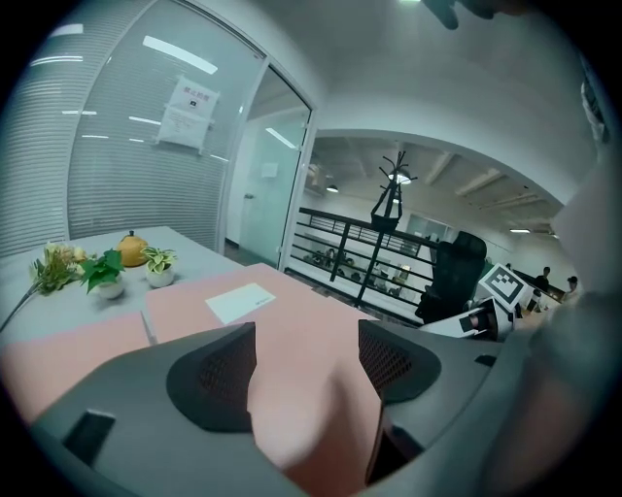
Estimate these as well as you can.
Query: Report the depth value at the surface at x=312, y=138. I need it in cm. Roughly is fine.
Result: Approximately 169cm.
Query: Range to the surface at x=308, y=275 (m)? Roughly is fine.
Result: Approximately 2.05m.
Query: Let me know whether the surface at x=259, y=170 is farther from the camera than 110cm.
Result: Yes.
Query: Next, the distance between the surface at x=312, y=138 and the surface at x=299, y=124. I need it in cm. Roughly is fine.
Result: Approximately 25cm.
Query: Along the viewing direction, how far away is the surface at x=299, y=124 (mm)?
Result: Approximately 1594mm.
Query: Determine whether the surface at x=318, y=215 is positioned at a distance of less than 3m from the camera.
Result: Yes.
